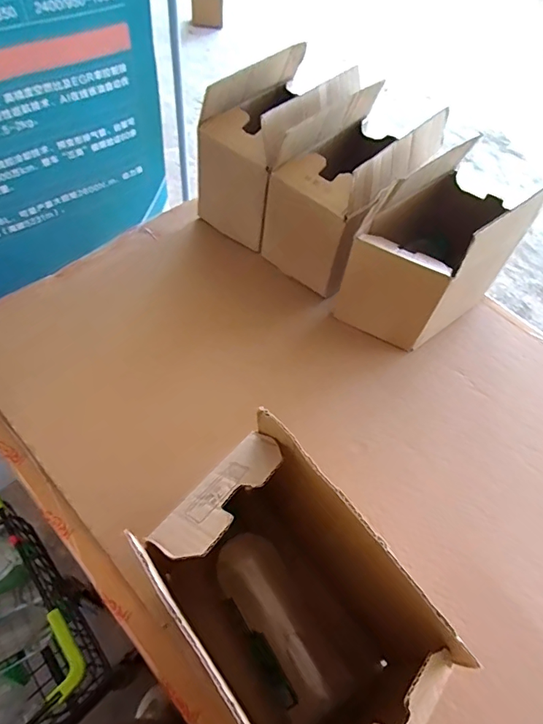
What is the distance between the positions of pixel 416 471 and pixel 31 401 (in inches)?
19.49

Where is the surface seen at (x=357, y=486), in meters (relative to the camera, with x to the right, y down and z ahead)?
(0.107, 0.154, 0.569)

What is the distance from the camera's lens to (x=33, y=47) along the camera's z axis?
2.327 feet

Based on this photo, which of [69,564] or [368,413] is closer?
[368,413]

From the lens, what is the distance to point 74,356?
0.62 meters

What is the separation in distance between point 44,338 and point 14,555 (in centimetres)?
31.6

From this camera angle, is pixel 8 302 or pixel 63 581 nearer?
pixel 8 302

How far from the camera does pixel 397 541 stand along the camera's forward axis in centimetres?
52.9

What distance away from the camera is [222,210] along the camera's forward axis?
0.75 m

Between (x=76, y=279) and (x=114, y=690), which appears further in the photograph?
(x=114, y=690)

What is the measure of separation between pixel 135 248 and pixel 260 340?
0.832 feet

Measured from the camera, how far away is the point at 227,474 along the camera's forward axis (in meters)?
0.38

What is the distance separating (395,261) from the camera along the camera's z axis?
1.930 feet

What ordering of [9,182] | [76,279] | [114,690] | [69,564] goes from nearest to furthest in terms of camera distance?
1. [76,279]
2. [9,182]
3. [114,690]
4. [69,564]

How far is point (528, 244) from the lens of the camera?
78.07 inches

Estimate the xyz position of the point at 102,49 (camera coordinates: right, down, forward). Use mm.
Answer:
(-283, -523, 771)

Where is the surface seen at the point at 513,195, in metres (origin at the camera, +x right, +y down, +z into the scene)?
(1.136, -0.780, 2.164)

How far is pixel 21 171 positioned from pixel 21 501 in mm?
849

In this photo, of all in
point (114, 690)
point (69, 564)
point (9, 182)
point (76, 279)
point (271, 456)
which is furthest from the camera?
point (69, 564)

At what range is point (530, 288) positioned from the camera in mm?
1839

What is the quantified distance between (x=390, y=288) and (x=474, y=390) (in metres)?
0.19

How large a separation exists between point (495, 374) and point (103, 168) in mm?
815

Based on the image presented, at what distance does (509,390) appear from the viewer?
649mm
